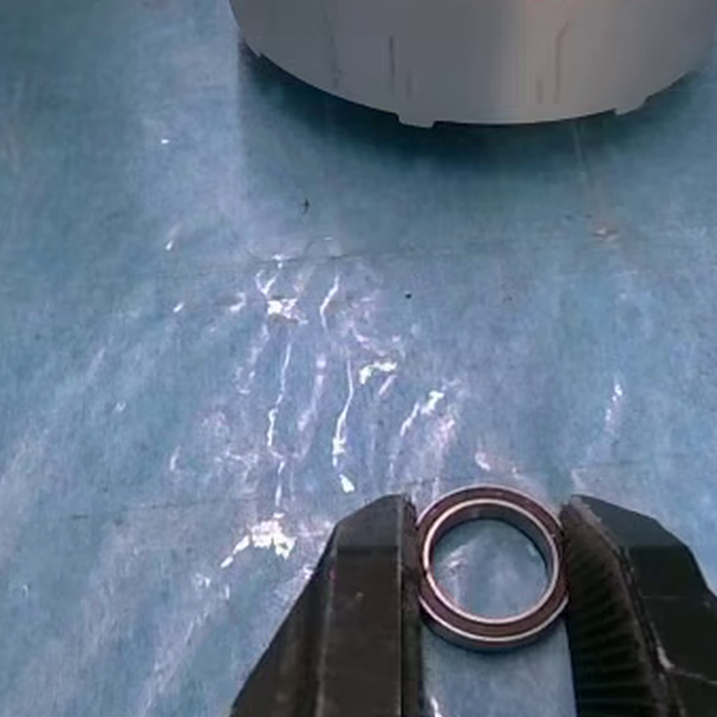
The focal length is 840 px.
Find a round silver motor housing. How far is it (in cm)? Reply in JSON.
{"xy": [423, 41], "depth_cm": 13.3}
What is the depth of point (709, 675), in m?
0.067
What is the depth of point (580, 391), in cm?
12.2
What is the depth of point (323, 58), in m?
0.143
